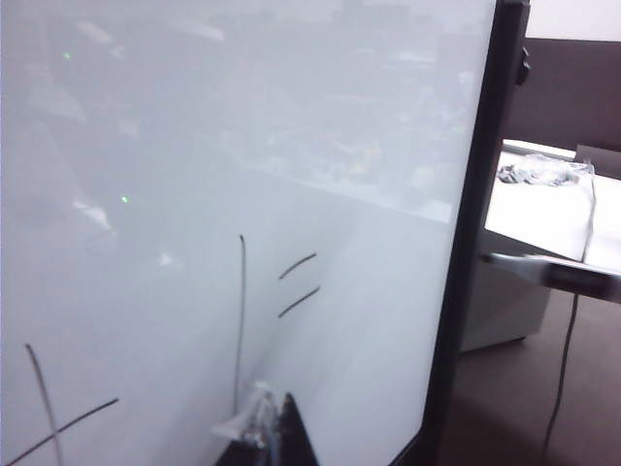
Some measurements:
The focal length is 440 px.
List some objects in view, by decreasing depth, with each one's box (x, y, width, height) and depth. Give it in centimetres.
clear plastic bag: [497, 153, 97, 33]; 116.7 cm
white table: [462, 152, 159, 198]; 95.3 cm
whiteboard: [1, 0, 494, 466]; 20.5 cm
black cable: [25, 344, 39, 122]; 17.3 cm

